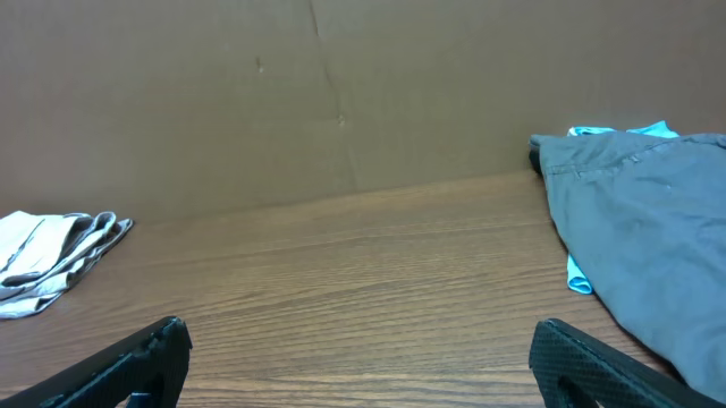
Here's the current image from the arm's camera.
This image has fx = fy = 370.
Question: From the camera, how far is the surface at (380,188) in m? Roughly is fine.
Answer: Roughly 0.64 m.

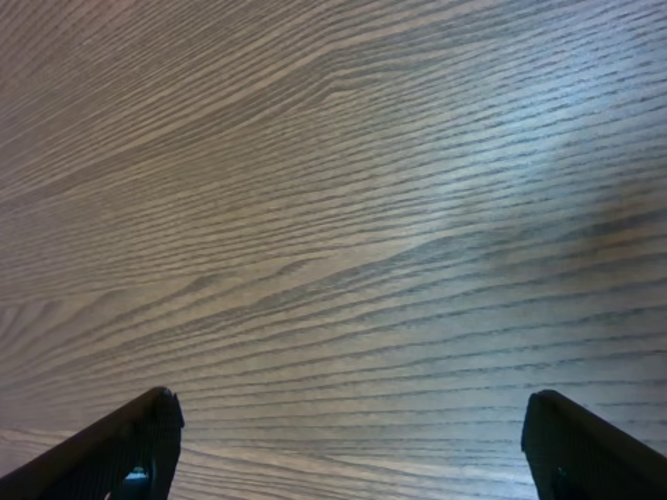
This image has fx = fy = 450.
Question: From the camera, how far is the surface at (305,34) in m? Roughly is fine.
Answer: Roughly 0.23 m.

